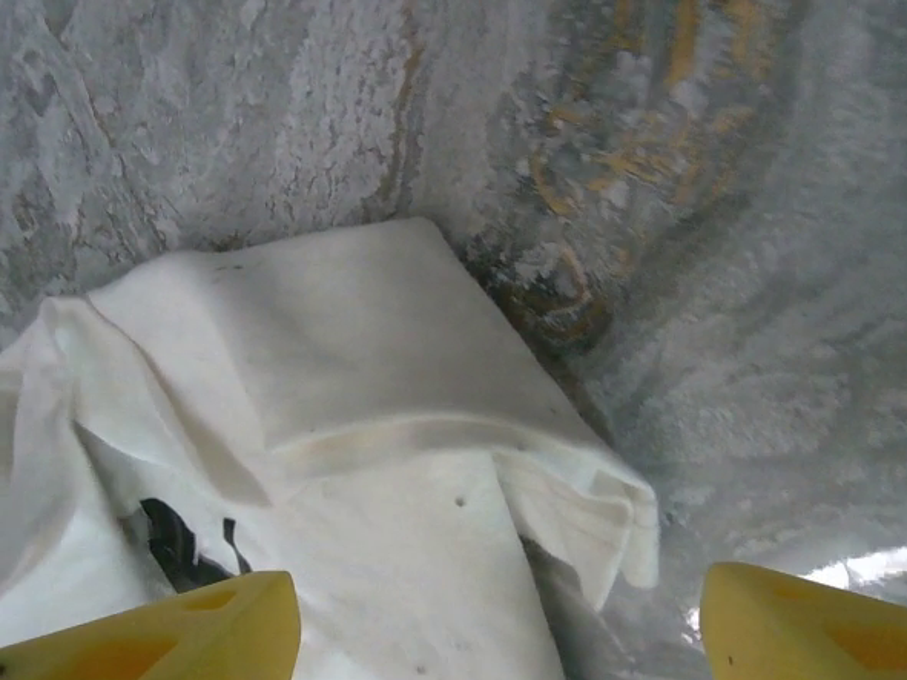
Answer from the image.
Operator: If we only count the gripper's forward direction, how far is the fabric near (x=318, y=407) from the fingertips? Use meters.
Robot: Approx. 0.032 m.
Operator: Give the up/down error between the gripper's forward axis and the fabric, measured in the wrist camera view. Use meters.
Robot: 0.016 m up.
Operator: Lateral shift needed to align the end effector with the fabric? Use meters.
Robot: 0.034 m left.
